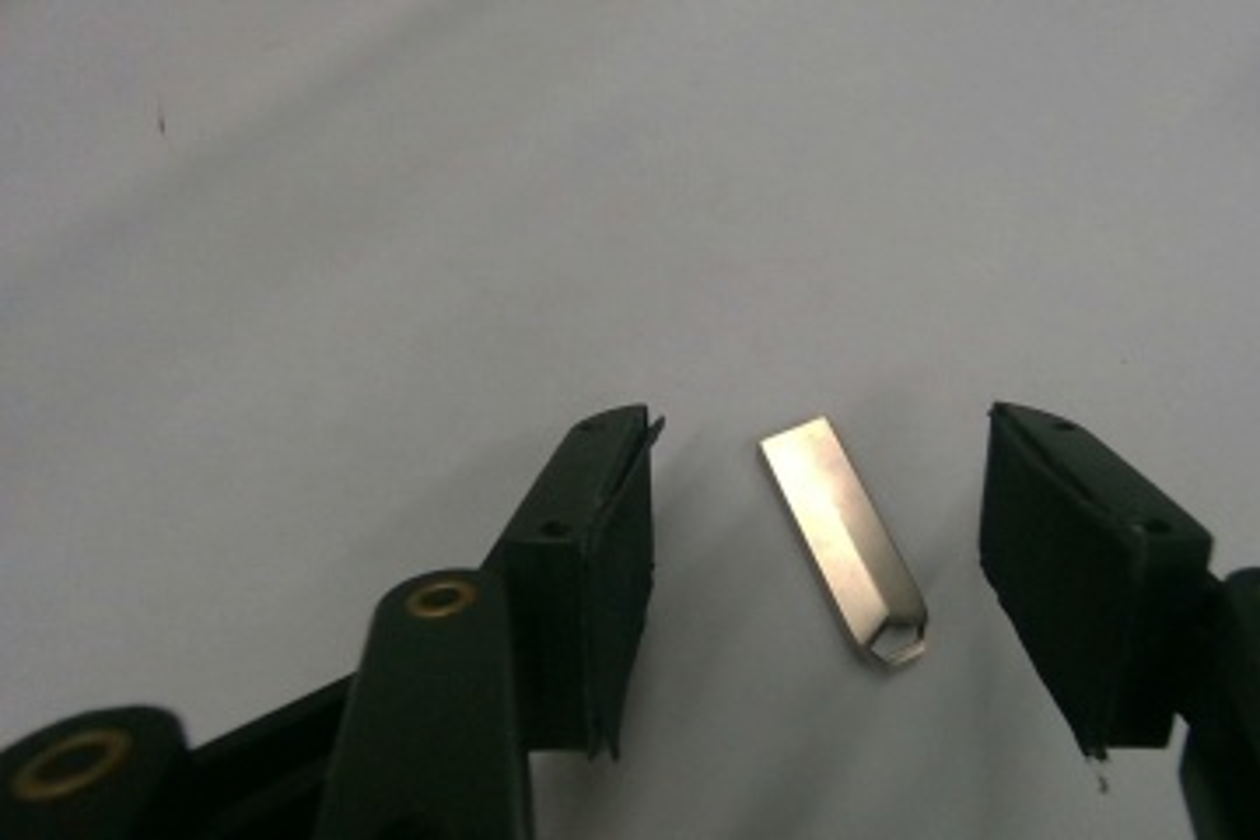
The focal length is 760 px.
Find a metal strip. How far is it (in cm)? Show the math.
Pixel: (862, 568)
Opposite edges: (791, 427), (907, 659)
Apparent size = √((907 − 791)² + (659 − 427)²) = 259 px
Real size ≈ 3.9 cm
Distance from the camera = focal length × real size / apparent size = 760 × 3.9 / 259 = 11.4 cm
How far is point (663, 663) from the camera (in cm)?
10.8
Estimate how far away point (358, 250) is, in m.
0.129
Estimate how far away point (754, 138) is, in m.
0.147
